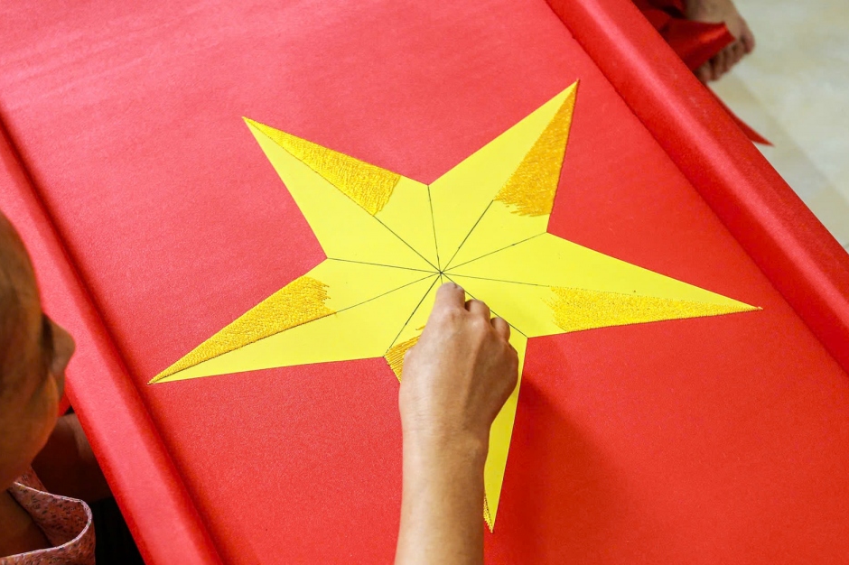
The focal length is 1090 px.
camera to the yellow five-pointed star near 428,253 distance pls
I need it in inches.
about 31.5in
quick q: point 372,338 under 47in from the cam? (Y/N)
Y
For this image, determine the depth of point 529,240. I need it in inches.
about 31.7in
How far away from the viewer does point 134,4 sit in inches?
about 36.0in
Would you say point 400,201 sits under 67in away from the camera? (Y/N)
Y
